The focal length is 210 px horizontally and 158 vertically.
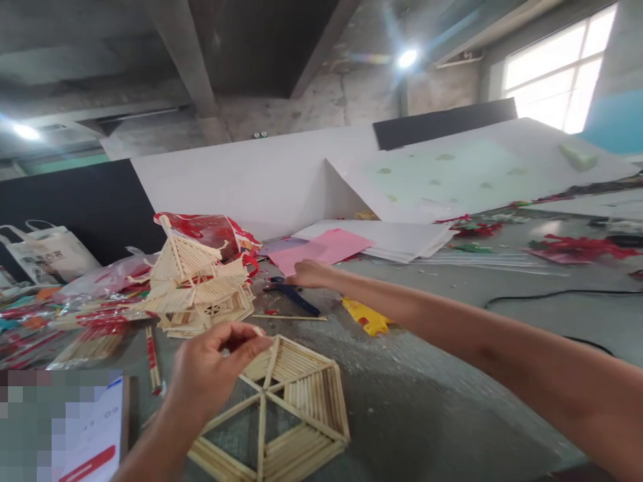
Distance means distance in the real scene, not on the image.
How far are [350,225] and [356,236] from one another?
174 mm

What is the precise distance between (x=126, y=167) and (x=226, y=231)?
22.64 inches

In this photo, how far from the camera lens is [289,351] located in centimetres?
31.4

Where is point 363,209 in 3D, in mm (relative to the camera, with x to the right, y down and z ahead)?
(187, -194, 1056)

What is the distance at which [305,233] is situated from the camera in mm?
901

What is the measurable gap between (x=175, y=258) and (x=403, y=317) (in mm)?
358

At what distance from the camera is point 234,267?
0.441 m

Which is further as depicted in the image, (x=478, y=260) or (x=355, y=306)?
(x=478, y=260)

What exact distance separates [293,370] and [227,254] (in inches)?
21.05

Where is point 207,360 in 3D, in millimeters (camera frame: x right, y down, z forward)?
(-99, 141, 170)

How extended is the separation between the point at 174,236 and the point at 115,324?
313 mm

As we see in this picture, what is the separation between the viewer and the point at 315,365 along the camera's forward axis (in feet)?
0.953

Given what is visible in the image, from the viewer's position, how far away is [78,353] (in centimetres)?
29.7

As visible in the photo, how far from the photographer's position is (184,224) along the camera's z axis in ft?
1.956

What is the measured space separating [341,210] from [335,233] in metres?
0.352

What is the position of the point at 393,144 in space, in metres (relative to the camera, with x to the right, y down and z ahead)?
(0.329, -0.612, 1.104)

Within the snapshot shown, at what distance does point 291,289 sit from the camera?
48.7 centimetres

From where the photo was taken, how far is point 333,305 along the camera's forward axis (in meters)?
0.428

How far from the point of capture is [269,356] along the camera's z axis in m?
0.303
